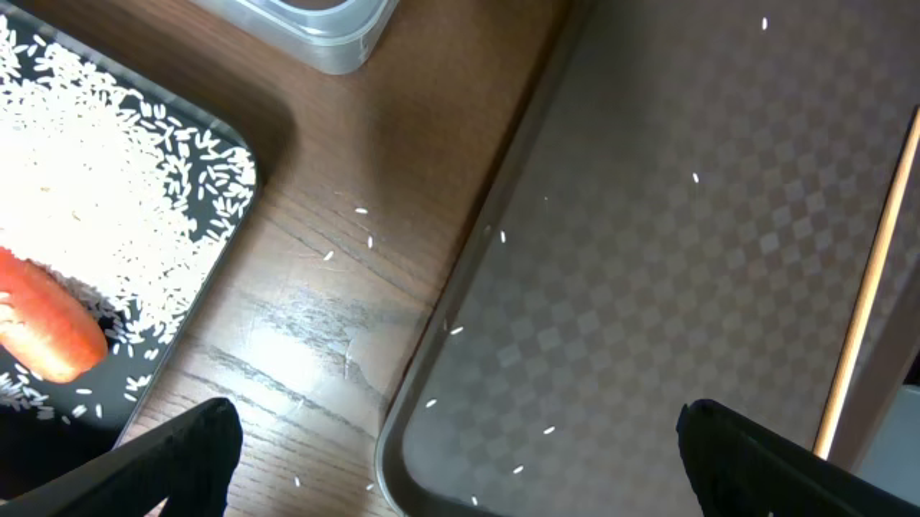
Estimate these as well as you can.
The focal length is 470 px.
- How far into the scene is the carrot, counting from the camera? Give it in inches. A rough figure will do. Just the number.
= 8
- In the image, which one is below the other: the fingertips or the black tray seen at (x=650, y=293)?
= the fingertips
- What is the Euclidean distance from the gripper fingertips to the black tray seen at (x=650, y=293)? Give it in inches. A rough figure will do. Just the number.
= 8
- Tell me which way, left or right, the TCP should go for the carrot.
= left
